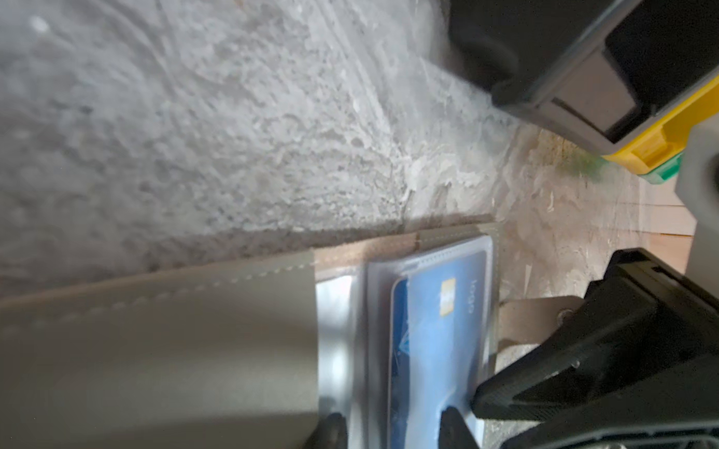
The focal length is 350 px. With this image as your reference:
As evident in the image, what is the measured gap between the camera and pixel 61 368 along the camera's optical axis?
0.056 meters

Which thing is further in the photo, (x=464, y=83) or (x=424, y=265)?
(x=464, y=83)

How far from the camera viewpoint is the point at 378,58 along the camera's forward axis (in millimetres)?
100

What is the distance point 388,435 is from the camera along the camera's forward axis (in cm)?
9.7

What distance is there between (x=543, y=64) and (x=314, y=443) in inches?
4.16

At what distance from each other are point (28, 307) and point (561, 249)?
9.94 inches

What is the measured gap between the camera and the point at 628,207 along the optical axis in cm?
38.8

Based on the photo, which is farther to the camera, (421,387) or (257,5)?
(421,387)

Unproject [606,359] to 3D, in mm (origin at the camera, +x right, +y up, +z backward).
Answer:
(102, -52, -133)

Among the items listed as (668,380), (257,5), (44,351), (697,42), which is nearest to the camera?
(44,351)

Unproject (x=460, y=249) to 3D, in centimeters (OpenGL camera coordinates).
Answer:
(3.6, -0.9, -12.0)

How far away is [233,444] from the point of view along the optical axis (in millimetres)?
73

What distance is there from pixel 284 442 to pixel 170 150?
63mm

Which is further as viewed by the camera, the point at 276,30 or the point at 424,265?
the point at 424,265

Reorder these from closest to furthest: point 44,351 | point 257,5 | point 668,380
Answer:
point 44,351
point 257,5
point 668,380

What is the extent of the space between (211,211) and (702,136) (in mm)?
129

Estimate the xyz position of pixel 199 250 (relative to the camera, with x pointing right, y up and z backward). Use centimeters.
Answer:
(-3.1, -0.5, -7.2)

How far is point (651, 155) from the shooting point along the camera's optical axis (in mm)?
229

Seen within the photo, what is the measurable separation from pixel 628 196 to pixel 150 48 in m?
0.474

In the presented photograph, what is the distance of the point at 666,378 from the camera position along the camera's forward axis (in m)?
0.102

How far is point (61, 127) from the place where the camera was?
0.190 ft

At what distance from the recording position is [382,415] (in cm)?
9.6

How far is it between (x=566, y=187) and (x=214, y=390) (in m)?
0.233
